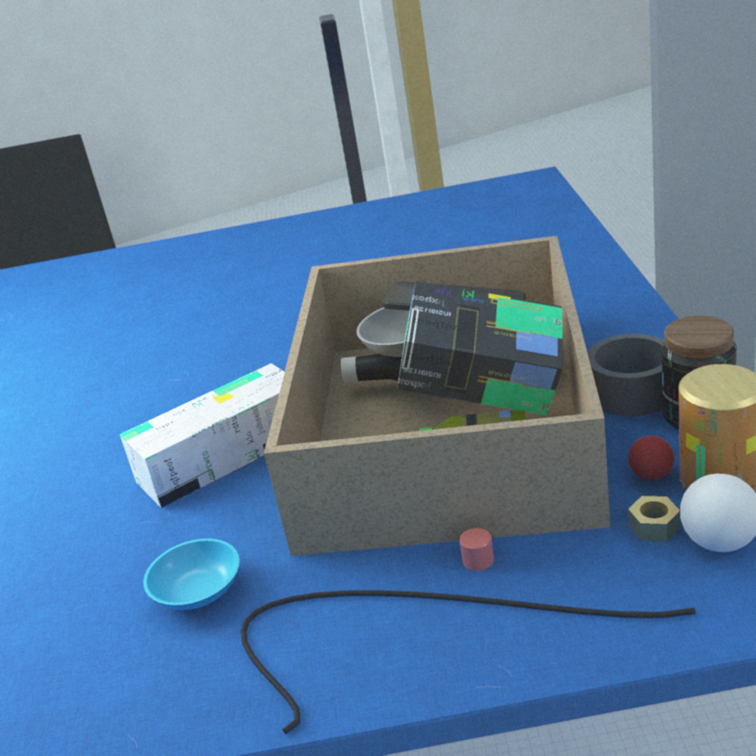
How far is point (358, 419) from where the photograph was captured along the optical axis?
3.751 feet

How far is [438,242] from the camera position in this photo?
1.550m

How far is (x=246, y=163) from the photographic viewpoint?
14.185 ft

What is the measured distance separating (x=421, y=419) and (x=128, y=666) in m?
0.418

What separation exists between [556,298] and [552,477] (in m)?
0.352

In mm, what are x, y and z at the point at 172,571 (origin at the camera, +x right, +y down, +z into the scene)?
(-194, 183, 952)

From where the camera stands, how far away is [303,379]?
1064 mm

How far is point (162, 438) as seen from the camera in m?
1.056

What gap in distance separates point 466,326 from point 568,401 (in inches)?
6.99

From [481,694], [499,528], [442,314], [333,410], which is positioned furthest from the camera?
[333,410]

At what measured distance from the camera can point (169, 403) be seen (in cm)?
125.0

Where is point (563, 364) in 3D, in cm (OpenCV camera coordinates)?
(21.7, -1.6, 117.6)

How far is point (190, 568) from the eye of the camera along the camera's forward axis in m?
0.958

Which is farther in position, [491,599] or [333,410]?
[333,410]

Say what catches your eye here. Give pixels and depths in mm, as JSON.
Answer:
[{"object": "box", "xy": [482, 348], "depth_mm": 980}]

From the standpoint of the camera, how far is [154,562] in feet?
3.097

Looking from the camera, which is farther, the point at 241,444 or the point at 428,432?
the point at 241,444

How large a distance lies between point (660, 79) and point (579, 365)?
58.50 inches
